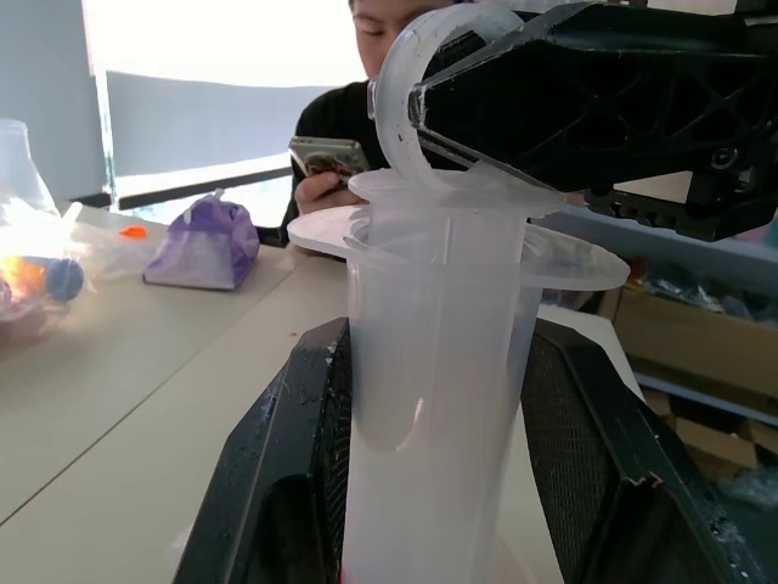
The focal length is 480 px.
If a detector's box for the purple pouch landed squarely on the phone, is the box displaced to the right or left of where it belongs? Return JSON.

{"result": "right"}

Going straight to the phone from the purple pouch, does the wrist move toward the image's left or right side? Return JSON.

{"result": "right"}

